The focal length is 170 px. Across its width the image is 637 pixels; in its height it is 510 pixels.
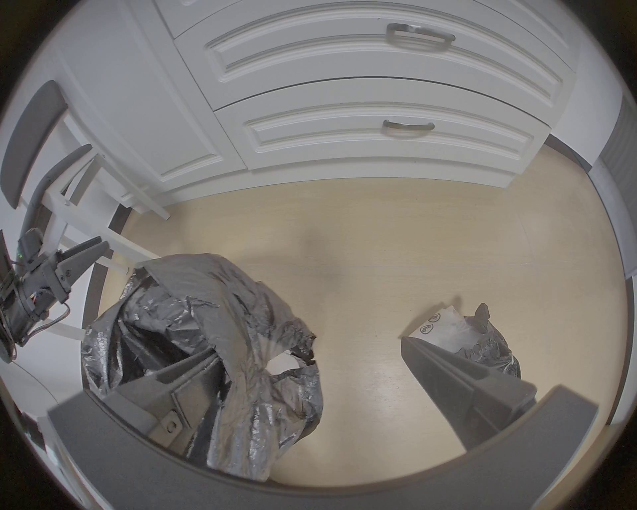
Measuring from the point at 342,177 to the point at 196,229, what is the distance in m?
0.491

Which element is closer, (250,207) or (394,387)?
(394,387)

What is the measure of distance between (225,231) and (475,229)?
0.684m

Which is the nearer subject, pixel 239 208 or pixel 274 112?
pixel 274 112

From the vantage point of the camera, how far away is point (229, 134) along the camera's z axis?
32.4 centimetres

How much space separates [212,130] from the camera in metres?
0.307

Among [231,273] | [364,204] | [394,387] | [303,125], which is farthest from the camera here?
[364,204]

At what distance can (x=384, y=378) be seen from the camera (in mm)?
267

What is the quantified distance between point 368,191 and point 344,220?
0.360 ft

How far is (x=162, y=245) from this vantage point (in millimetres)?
509

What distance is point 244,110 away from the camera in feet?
0.887

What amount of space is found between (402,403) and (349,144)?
0.544m

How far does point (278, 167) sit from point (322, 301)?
1.190 ft

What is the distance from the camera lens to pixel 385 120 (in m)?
0.276

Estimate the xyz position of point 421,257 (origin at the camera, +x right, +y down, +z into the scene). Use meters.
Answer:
(0.227, 0.005, 0.342)

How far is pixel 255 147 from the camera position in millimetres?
361

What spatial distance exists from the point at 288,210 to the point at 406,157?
334 millimetres

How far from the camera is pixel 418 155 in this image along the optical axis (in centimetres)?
33.9

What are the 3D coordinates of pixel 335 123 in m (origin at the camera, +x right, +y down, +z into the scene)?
(0.035, -0.271, 0.299)

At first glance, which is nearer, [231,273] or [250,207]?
[231,273]

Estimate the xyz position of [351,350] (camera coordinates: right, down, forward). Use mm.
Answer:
(64, 182, 302)

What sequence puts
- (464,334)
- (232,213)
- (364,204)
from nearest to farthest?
1. (464,334)
2. (364,204)
3. (232,213)

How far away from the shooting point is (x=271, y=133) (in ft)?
1.073
